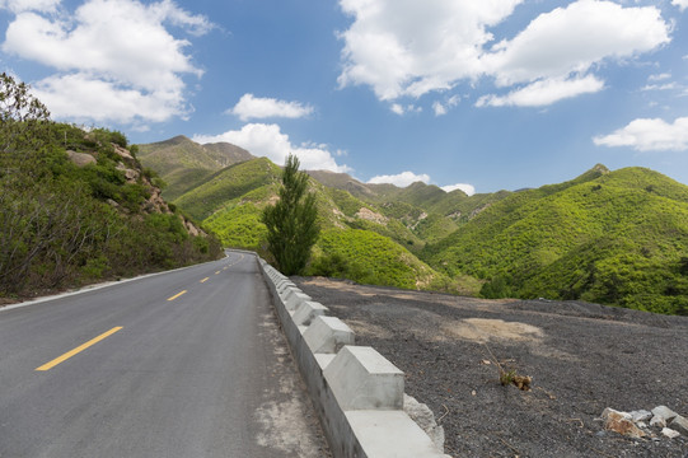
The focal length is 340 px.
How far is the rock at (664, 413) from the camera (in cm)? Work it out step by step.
Edge pixels: (653, 408), (675, 417)
Actual size ≈ 24.0 cm
Size in the image = √((675 - 653)² + (417 - 408)²) = 24 px
Depth = focal length × actual size / size in the image = 340 × 24.0 / 24 = 340.0 cm
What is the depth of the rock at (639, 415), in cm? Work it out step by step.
Edge pixels: (631, 417), (652, 414)
Actual size ≈ 21.7 cm
Size in the image = √((652 - 631)² + (417 - 414)²) = 21 px
Depth = focal length × actual size / size in the image = 340 × 21.7 / 21 = 351.3 cm
